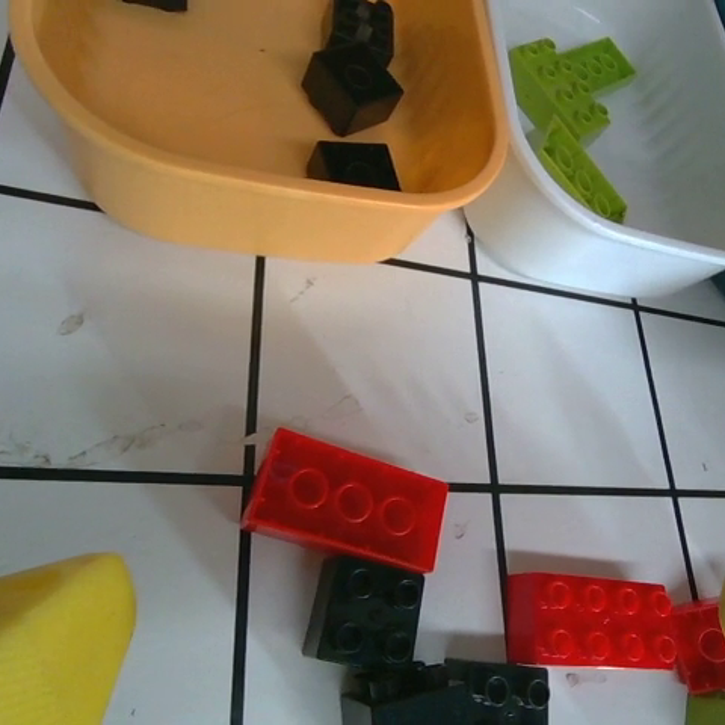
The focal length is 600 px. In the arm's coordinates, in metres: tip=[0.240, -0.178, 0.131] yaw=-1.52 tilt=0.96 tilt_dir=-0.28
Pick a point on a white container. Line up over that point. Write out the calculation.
White container: at (680, 151)
Where the gripper would land: (261, 609)
Error right in the picture ≈ 0.210 m
Error up in the picture ≈ 0.255 m
Picture right, in the arm's axes = (cos(yaw), sin(yaw)) = (cos(-1.52), sin(-1.52)) = (0.051, -0.999)
Picture up, in the arm's axes = (-sin(yaw), cos(yaw)) = (0.999, 0.051)
Move = error right × picture right + error up × picture up = 0.210 × (0.051, -0.999) + 0.255 × (0.999, 0.051) = (0.265, -0.197) m
Target = tip + move = (0.240, -0.178) + (0.265, -0.197) = (0.505, -0.375) m
Length of the move = √(0.265² + (-0.197)²) = 0.330 m
Lined up before moving (within 0.02 m)? 0.330 ≥ 0.02, so no
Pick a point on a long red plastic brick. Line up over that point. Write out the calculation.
Long red plastic brick: at (323, 497)
Where the gripper would land: (261, 609)
Error right in the picture ≈ 0.013 m
Error up in the picture ≈ 0.034 m
Picture right, in the arm's axes = (cos(yaw), sin(yaw)) = (cos(-1.52), sin(-1.52)) = (0.051, -0.999)
Picture up, in the arm's axes = (-sin(yaw), cos(yaw)) = (0.999, 0.051)
Move = error right × picture right + error up × picture up = 0.013 × (0.051, -0.999) + 0.034 × (0.999, 0.051) = (0.035, -0.011) m
Target = tip + move = (0.240, -0.178) + (0.035, -0.011) = (0.275, -0.189) m
Length of the move = √(0.035² + (-0.011)²) = 0.037 m
Lined up before moving (within 0.02 m)? 0.037 ≥ 0.02, so no
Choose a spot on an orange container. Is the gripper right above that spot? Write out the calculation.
Orange container: at (189, 117)
Where the gripper would land: (261, 609)
Error right in the picture ≈ -0.052 m
Error up in the picture ≈ 0.189 m
Picture right, in the arm's axes = (cos(yaw), sin(yaw)) = (cos(-1.52), sin(-1.52)) = (0.051, -0.999)
Picture up, in the arm's axes = (-sin(yaw), cos(yaw)) = (0.999, 0.051)
Move = error right × picture right + error up × picture up = -0.052 × (0.051, -0.999) + 0.189 × (0.999, 0.051) = (0.186, 0.062) m
Target = tip + move = (0.240, -0.178) + (0.186, 0.062) = (0.426, -0.116) m
Length of the move = √(0.186² + 0.062²) = 0.196 m
Lined up (within 0.02 m)? 0.196 ≥ 0.02, so no
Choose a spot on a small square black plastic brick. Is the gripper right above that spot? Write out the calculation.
Small square black plastic brick: at (364, 620)
Where the gripper would land: (261, 609)
Error right in the picture ≈ 0.029 m
Error up in the picture ≈ -0.002 m
Picture right, in the arm's axes = (cos(yaw), sin(yaw)) = (cos(-1.52), sin(-1.52)) = (0.051, -0.999)
Picture up, in the arm's axes = (-sin(yaw), cos(yaw)) = (0.999, 0.051)
Move = error right × picture right + error up × picture up = 0.029 × (0.051, -0.999) + (-0.002) × (0.999, 0.051) = (-0.001, -0.029) m
Target = tip + move = (0.240, -0.178) + (-0.001, -0.029) = (0.239, -0.207) m
Length of the move = √((-0.001)² + (-0.029)²) = 0.029 m
Lined up (within 0.02 m)? 0.029 ≥ 0.02, so no
